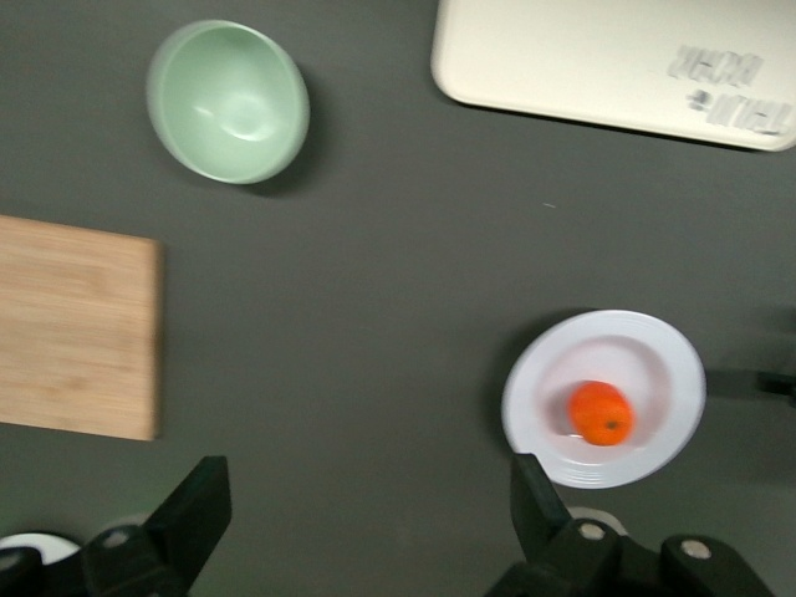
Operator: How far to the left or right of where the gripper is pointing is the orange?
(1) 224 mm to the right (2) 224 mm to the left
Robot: (1) 224 mm to the right
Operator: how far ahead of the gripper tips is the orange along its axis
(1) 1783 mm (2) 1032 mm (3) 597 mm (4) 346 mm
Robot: (4) 346 mm
